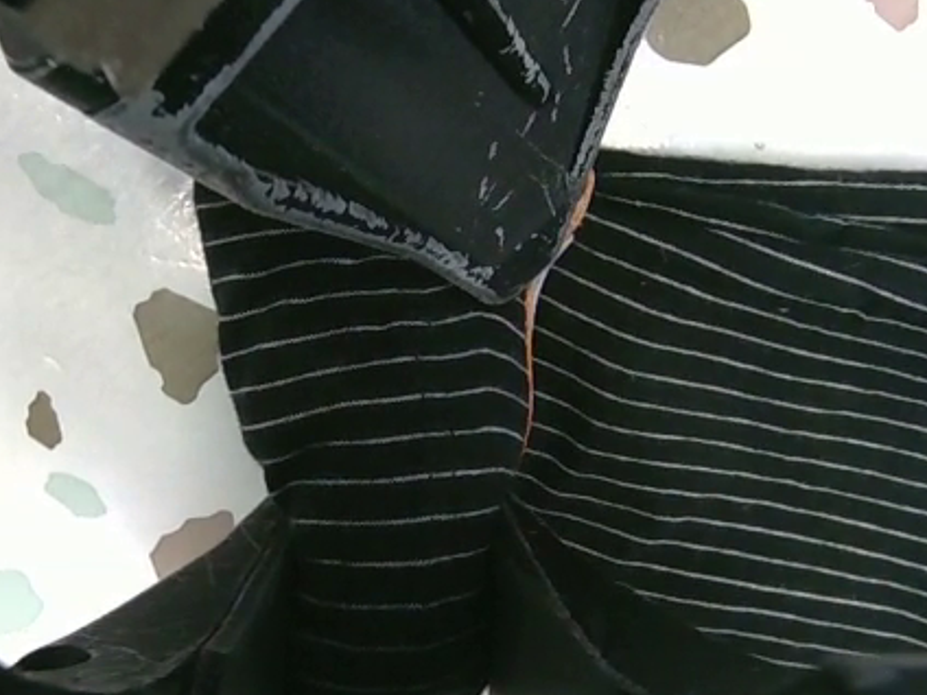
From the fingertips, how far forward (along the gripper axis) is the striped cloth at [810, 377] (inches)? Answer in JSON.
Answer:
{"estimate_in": 0.7}
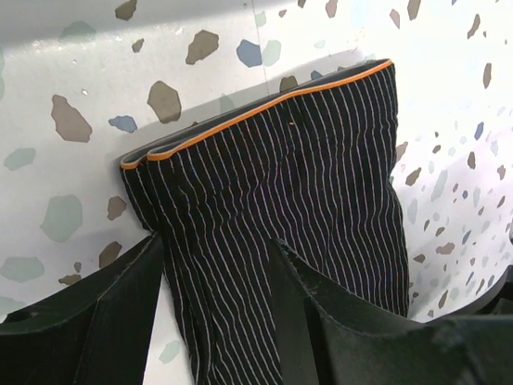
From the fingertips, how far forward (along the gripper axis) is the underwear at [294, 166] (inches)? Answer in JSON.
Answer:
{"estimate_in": 2.4}
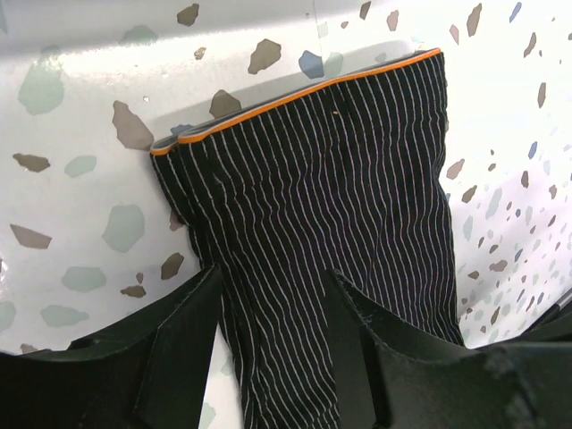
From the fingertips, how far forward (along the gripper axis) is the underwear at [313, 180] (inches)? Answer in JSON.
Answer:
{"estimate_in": 2.1}
